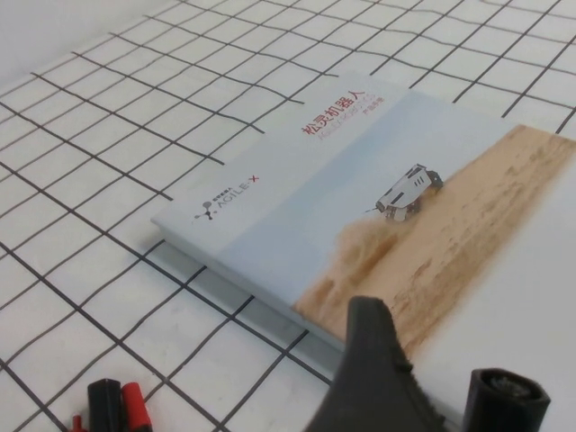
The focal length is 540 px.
Hey, which is nearer the camera, the point at (x=504, y=401) or point (x=112, y=145)? Reply in plain English. -> Between the point at (x=504, y=401) and point (x=112, y=145), the one closer to the camera is the point at (x=504, y=401).
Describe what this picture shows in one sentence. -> A flat, pale box or booklet printed with red Chinese text, an AGILE-X logo and a small vehicle on sandy ground lies on a white surface with black grid lines, with dark gripper parts at the bottom and a black and a red object at the lower left.
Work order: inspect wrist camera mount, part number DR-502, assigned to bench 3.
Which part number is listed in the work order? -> DR-502
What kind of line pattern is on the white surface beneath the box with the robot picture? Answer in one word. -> Grid
